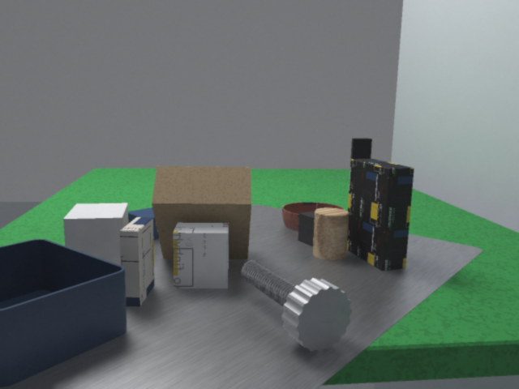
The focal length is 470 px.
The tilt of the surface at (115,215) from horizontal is 2 deg.
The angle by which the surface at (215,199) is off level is 42 deg.
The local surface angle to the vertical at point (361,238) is 0 deg.
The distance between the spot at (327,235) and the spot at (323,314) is 201 mm.
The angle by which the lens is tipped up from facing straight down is 79 deg.
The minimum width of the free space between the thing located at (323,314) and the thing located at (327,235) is 122 mm.
